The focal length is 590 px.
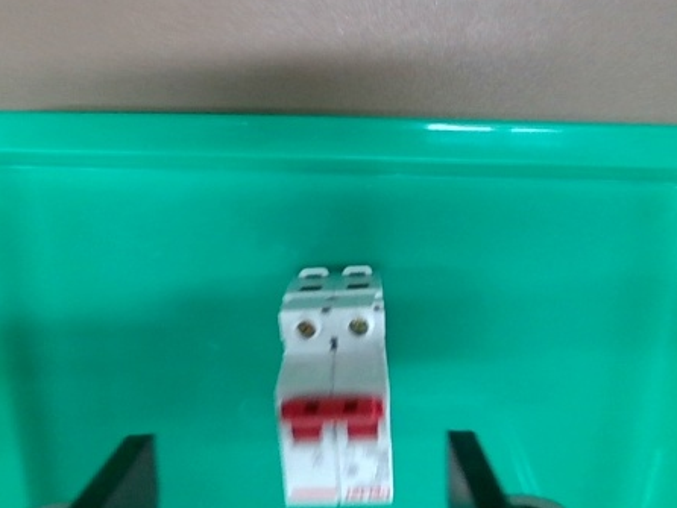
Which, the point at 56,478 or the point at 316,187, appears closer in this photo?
the point at 316,187

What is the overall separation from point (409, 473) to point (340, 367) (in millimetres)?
103

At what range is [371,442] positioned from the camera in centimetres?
18.6

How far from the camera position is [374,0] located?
206 mm

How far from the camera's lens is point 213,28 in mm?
210

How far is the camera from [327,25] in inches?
8.21

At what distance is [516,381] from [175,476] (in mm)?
160

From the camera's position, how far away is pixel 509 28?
0.207m

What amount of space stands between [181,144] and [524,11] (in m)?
0.129

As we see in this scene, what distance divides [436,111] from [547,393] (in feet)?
0.425

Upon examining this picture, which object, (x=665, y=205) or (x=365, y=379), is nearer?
(x=365, y=379)

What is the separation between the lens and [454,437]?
0.147m

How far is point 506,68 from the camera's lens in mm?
212

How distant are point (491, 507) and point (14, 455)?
0.238 m

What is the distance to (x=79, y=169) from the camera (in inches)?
8.95

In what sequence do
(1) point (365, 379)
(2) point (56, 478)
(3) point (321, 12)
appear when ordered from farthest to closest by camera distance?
(2) point (56, 478)
(3) point (321, 12)
(1) point (365, 379)

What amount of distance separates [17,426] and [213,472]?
0.297 feet

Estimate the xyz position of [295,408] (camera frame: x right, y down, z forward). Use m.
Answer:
(-0.013, 0.048, 0.183)

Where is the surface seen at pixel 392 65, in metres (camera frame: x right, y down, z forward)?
(0.020, -0.069, 0.212)

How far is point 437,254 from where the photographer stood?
234 mm

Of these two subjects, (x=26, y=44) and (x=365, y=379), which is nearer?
(x=365, y=379)

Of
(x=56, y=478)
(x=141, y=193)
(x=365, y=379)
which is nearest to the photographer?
(x=365, y=379)

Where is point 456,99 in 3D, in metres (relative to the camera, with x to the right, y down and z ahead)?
(0.044, -0.057, 0.216)
